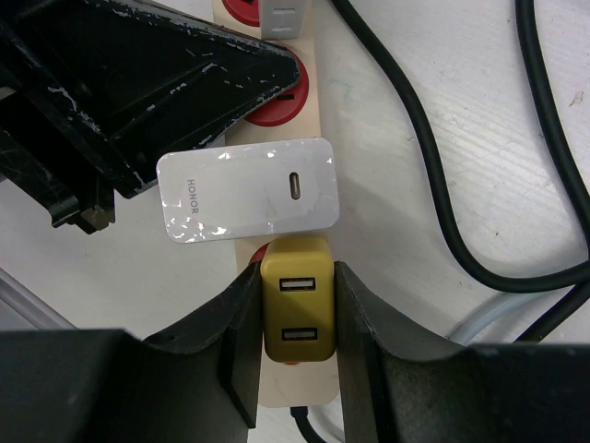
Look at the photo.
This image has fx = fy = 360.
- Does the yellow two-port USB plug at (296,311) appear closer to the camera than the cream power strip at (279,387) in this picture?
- Yes.
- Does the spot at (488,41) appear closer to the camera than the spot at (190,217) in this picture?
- No.
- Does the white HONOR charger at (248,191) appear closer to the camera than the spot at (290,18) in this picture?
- Yes.
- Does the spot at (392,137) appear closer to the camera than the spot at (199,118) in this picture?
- No.
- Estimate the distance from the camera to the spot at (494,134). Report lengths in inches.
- 6.6 inches.
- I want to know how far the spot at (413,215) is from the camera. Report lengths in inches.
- 7.2 inches.
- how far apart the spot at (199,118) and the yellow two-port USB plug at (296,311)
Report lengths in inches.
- 3.2 inches.
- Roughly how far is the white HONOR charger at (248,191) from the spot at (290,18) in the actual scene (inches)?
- 3.1 inches.
